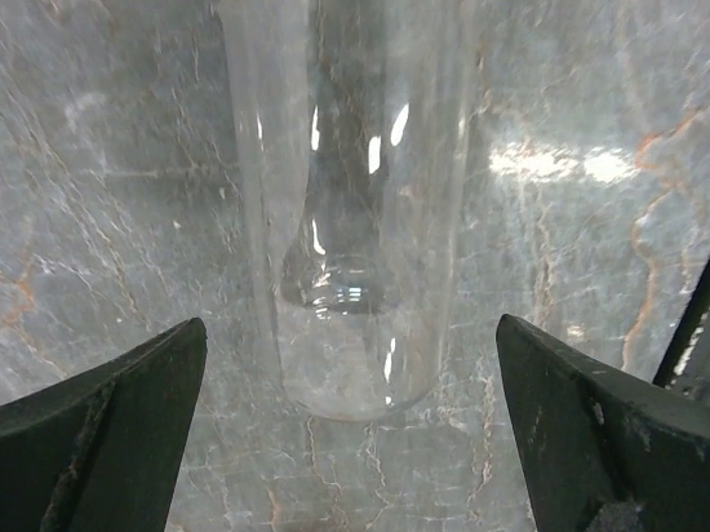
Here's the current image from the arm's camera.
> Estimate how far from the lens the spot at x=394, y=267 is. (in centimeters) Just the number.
21.5
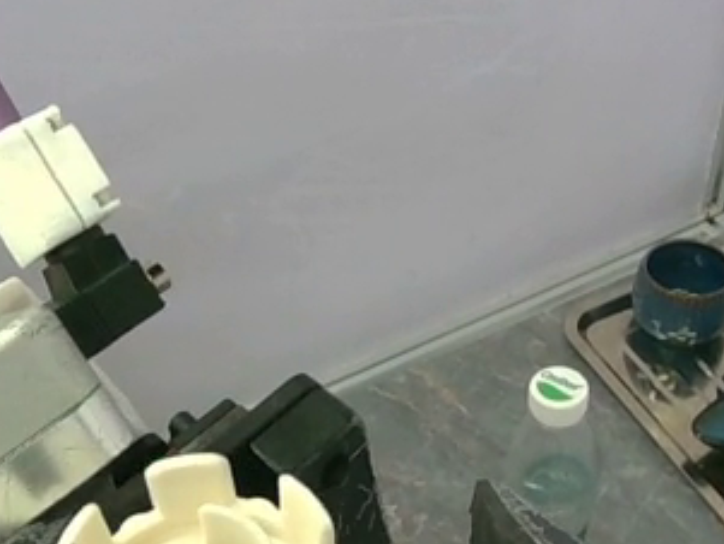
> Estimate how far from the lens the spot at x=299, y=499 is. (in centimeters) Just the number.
10.0
